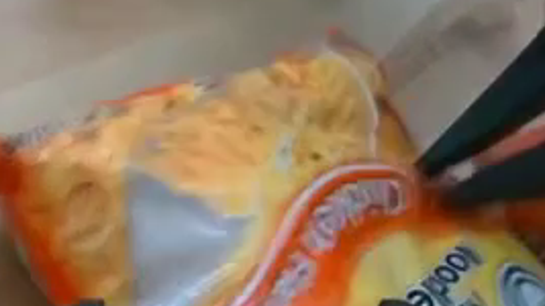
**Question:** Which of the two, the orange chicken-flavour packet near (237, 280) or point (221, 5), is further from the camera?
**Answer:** point (221, 5)

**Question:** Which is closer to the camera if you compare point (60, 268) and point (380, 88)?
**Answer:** point (60, 268)

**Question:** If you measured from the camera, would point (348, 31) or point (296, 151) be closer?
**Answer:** point (296, 151)

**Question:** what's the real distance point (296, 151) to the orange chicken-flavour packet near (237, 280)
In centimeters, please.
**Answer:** 3.9

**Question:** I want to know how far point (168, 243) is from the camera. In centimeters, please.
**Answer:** 12.1

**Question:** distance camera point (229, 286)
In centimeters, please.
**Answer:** 12.3

